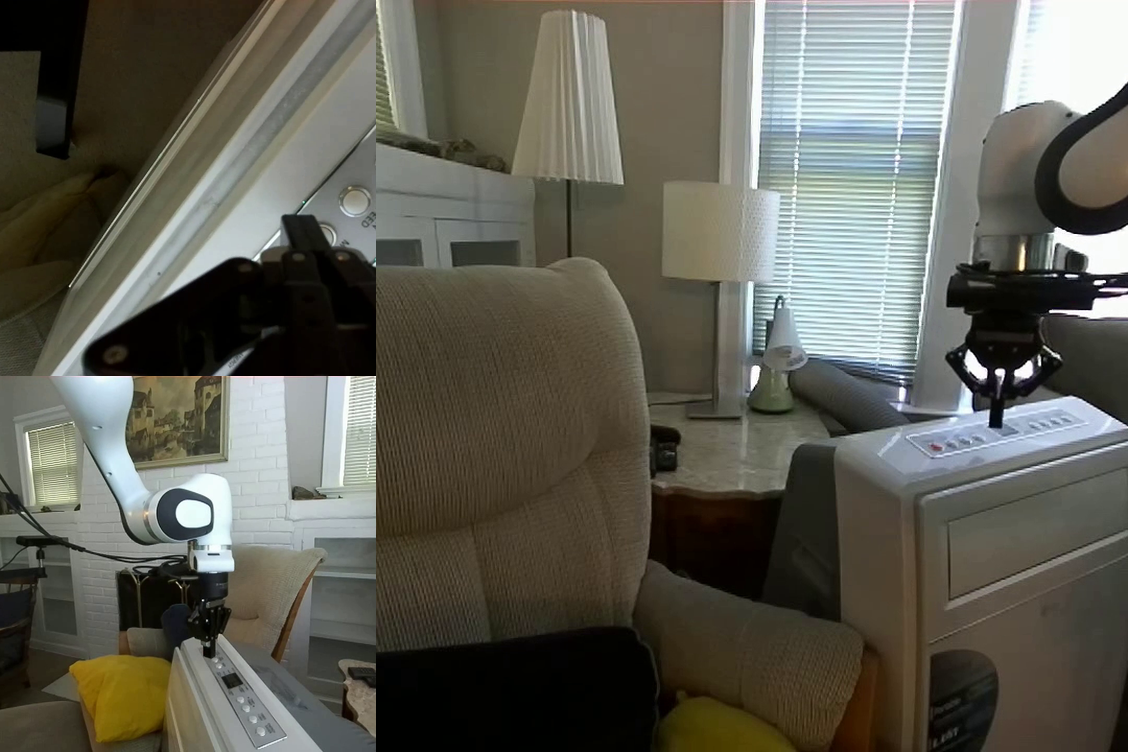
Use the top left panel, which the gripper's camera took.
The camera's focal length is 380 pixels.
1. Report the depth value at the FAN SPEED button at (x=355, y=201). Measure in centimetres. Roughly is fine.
It's roughly 19 centimetres from the lens.
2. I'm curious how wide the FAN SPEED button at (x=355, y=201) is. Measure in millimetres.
The FAN SPEED button at (x=355, y=201): about 15 millimetres.
